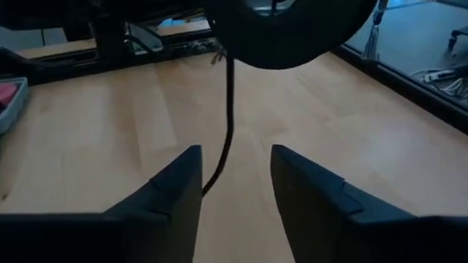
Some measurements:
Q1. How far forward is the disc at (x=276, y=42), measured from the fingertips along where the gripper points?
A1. I'd say 16 mm.

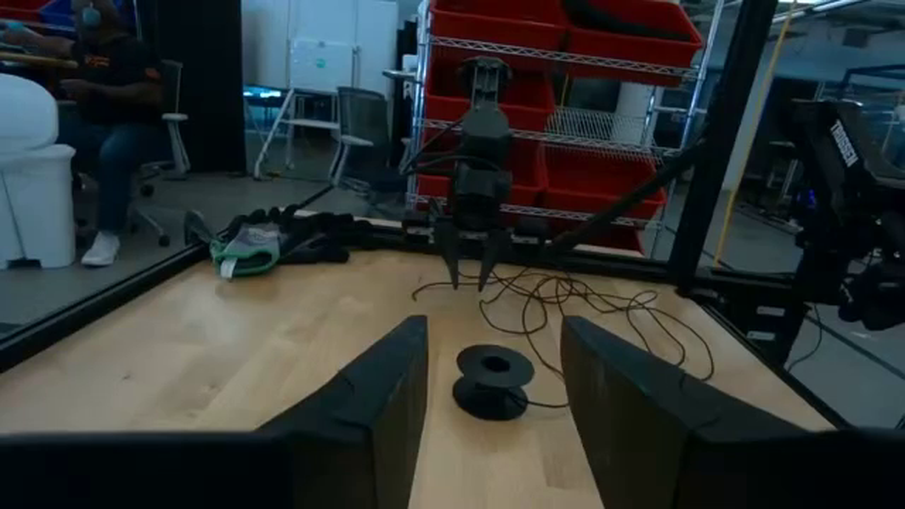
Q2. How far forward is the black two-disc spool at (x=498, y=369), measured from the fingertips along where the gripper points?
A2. I'd say 247 mm.

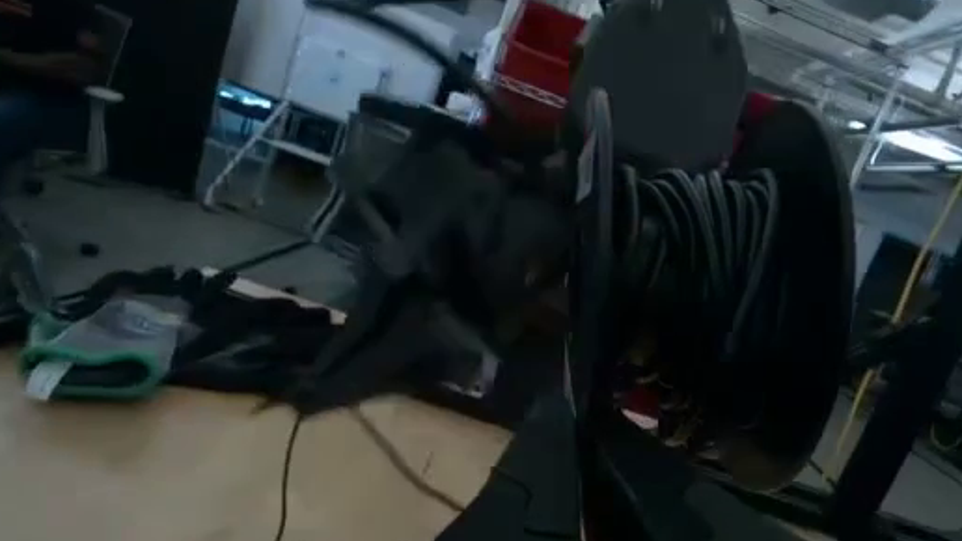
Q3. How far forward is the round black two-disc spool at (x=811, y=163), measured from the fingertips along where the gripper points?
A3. I'd say 10 mm.

